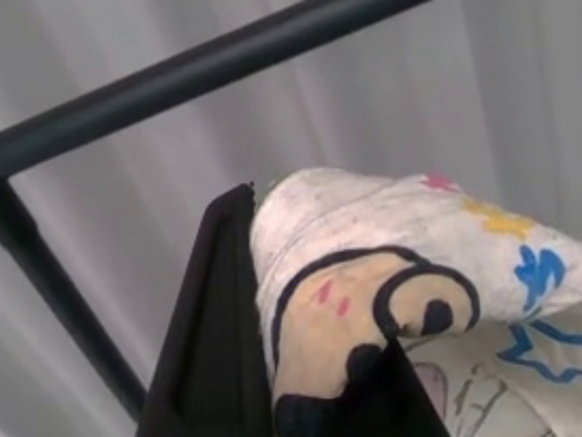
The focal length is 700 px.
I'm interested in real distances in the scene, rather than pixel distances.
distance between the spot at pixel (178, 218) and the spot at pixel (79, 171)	18 cm
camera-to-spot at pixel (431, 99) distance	108 cm
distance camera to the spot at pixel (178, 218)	113 cm
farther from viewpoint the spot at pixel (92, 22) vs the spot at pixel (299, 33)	the spot at pixel (92, 22)
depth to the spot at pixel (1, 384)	126 cm
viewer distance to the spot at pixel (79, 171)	103 cm
